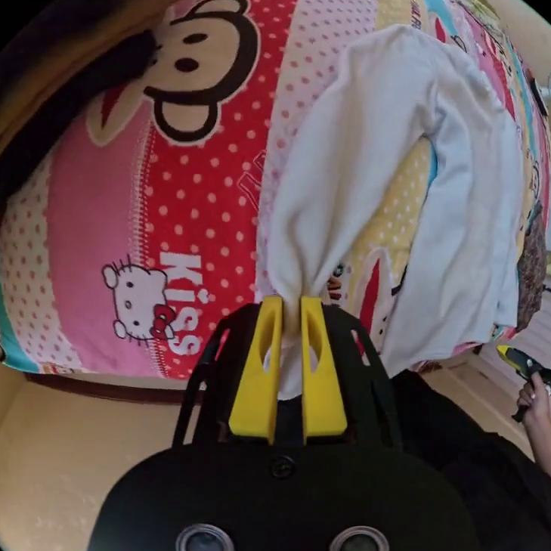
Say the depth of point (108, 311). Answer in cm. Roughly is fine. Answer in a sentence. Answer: Measured from the camera, point (108, 311) is 17 centimetres away.
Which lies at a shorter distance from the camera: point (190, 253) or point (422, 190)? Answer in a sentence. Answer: Between point (190, 253) and point (422, 190), the one that comes first in depth is point (190, 253).
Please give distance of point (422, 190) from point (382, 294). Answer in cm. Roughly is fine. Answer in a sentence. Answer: Measured point to point, point (422, 190) and point (382, 294) are 15 centimetres apart.
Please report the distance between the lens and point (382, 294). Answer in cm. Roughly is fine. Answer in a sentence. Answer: From the viewpoint of this photo, point (382, 294) is 26 centimetres away.
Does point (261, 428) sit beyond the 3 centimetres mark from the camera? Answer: yep
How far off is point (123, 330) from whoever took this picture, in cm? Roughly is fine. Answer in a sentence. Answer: The depth at point (123, 330) is 19 centimetres.
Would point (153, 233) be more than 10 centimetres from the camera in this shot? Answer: yep
